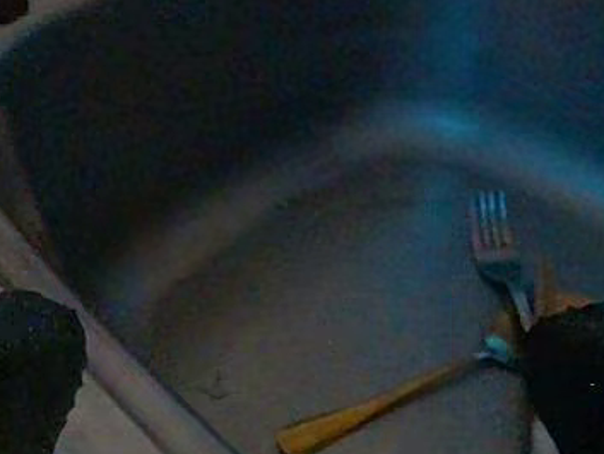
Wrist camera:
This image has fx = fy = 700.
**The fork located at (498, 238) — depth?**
It's about 43.0 centimeters away.

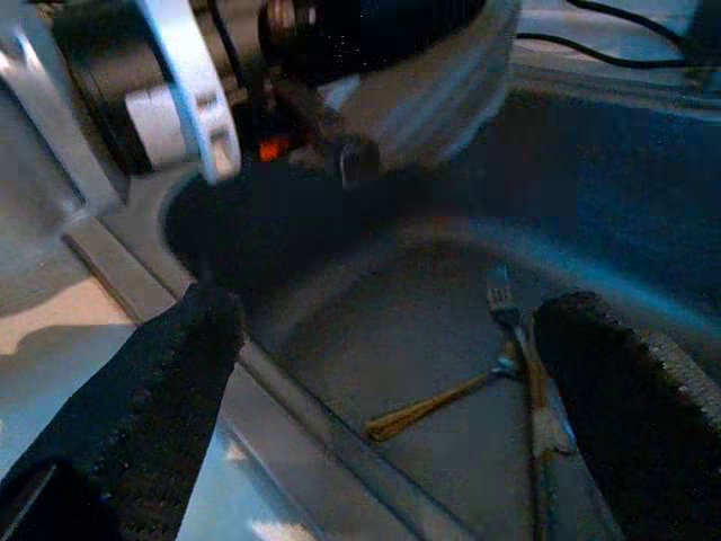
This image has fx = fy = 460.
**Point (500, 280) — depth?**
It's about 44.7 centimeters away.

